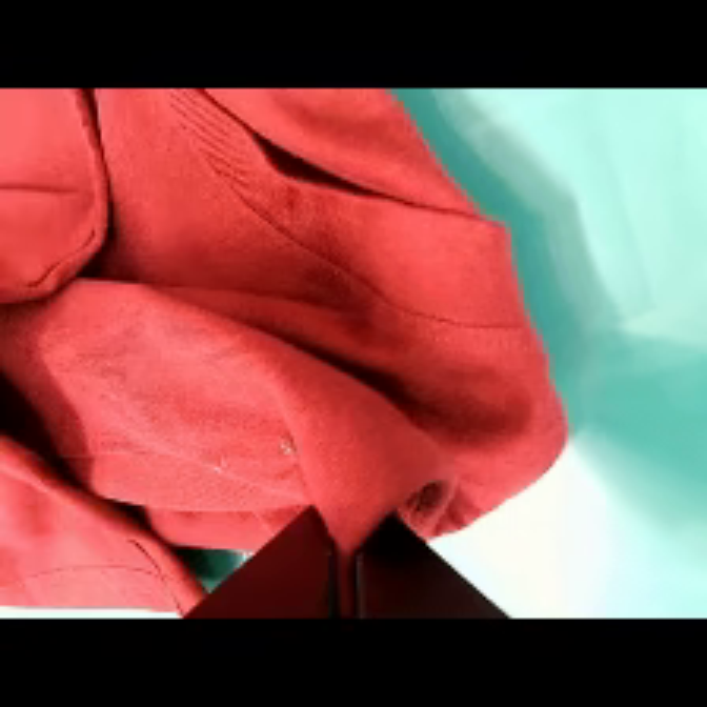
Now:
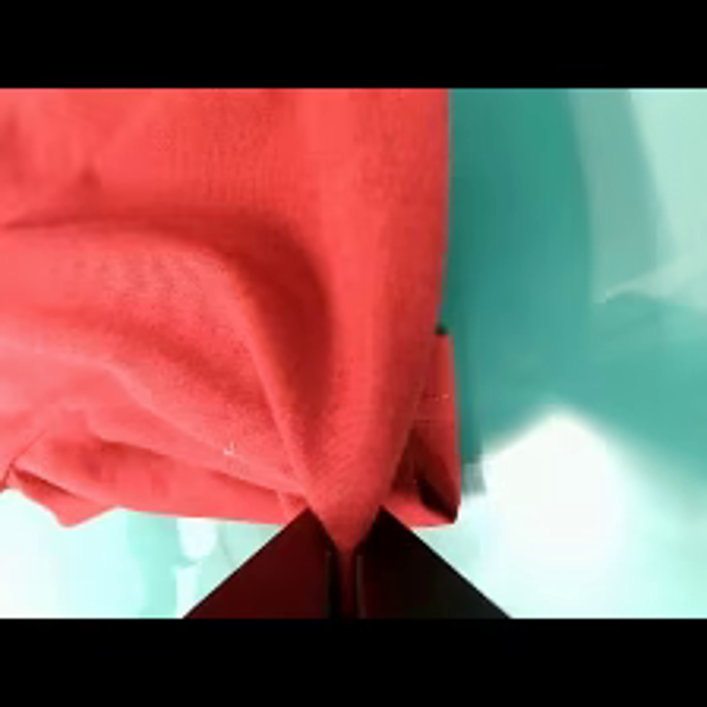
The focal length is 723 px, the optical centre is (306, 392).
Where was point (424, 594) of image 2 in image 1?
on the gripper
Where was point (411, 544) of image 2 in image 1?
on the gripper
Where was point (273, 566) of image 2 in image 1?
on the gripper
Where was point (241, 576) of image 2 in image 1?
on the gripper
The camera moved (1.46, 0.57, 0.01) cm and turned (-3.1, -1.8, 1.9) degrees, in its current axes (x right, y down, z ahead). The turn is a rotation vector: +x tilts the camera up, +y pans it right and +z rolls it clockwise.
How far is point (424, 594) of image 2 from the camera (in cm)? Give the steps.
In image 1: it moves with the camera, so can't triangulate
Depth by eye ≈ 11.0 cm
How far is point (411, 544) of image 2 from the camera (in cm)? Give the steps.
In image 1: it moves with the camera, so can't triangulate
Depth by eye ≈ 12.9 cm
